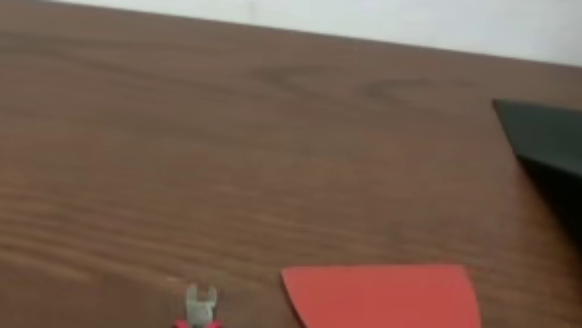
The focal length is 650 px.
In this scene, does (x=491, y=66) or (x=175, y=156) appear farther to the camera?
(x=491, y=66)

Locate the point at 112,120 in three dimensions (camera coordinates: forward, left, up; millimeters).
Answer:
(456, 129, 32)

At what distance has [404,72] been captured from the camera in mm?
566

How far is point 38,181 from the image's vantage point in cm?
38.8

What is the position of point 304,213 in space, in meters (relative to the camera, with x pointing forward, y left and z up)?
(0.393, -0.007, -0.030)

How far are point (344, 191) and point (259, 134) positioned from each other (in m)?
0.08

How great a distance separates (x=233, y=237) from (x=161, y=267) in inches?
1.83

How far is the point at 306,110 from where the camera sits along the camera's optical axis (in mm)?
496

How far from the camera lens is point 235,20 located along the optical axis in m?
0.62

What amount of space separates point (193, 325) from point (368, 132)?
225 mm

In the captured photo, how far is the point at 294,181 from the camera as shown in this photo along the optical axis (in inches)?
16.49

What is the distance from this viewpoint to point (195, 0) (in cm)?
61.0

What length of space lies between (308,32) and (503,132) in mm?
210

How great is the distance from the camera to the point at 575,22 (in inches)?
23.18

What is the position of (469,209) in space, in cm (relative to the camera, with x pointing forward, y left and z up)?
(41.7, -11.1, -2.8)

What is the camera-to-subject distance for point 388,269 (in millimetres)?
345

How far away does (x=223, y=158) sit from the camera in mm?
431

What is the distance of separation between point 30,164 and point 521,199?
1.041ft

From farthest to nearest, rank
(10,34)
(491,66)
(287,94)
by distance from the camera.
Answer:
(491,66)
(10,34)
(287,94)

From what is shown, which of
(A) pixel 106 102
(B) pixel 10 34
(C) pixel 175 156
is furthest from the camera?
(B) pixel 10 34

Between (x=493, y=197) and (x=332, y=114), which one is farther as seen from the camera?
(x=332, y=114)

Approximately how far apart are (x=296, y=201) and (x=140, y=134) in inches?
4.93
